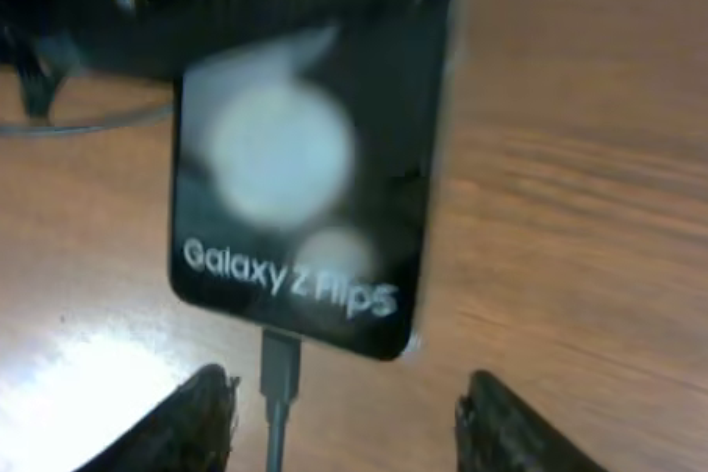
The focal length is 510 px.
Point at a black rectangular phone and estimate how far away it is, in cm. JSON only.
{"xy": [308, 127], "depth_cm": 11.4}
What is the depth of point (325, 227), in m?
0.115
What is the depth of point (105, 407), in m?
0.358
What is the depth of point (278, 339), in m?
0.136
